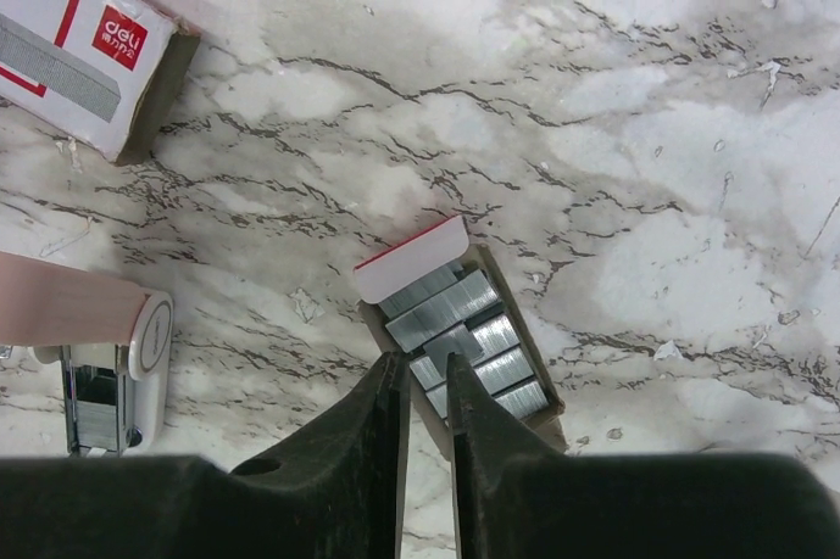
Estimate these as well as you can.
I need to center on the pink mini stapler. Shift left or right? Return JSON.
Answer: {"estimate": "left"}
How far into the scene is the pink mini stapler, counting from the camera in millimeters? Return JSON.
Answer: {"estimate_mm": 88}
